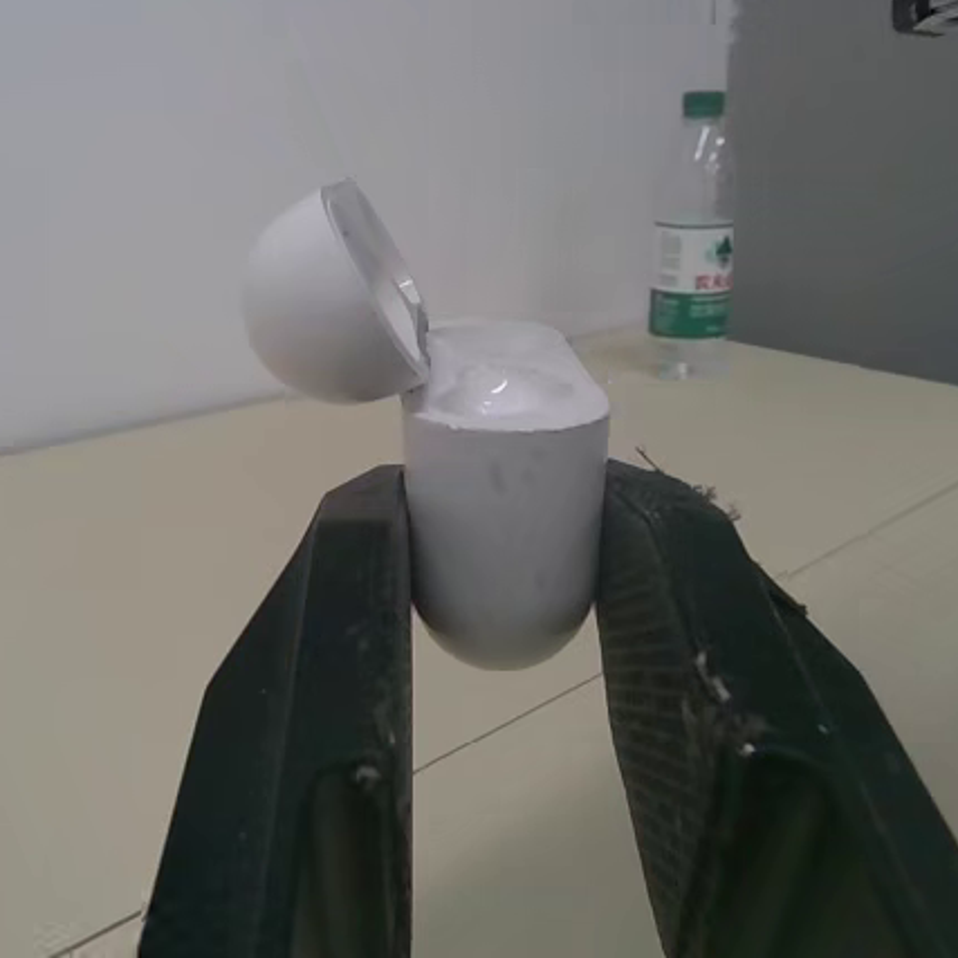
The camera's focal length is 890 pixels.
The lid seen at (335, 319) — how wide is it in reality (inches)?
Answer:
That'd be about 0.7 in.
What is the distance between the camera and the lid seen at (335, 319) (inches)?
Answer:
Roughly 3.2 in.
